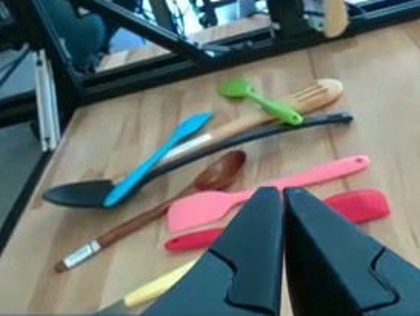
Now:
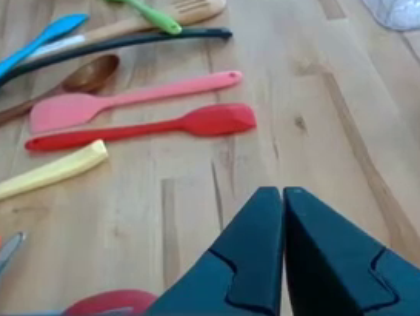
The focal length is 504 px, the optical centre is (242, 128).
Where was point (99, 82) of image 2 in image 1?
[228, 178]
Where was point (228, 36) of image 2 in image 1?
[349, 120]
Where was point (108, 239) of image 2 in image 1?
out of view
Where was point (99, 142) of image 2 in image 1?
hidden
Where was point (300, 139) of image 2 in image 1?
out of view
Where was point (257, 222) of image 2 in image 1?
on the gripper
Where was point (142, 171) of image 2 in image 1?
hidden
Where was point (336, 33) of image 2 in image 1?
out of view
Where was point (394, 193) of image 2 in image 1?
out of view
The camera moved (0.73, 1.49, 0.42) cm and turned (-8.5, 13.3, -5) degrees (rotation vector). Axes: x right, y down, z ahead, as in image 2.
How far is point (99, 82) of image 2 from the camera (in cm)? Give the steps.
Match in image 1: (228, 178)
Lens distortion: small
Corrected for the turn = (228, 178) rotated by (8.5, -13.3, 5) degrees = (107, 97)
Shift in y = 97 - 82 = 15 px
Pixels from centre = 97 - 128 = -31 px
Depth = (focal length * move down - pixels from centre * move ahead) / shift = (504 * 1.49 - (-31) * 0.42) / 15 = (750.96 - (-13.02)) / 15 = 763.98 / 15 = 50.9 cm
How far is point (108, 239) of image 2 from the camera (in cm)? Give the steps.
Match in image 1: out of view, so can't triangulate
Estimated depth ~ 37.6 cm
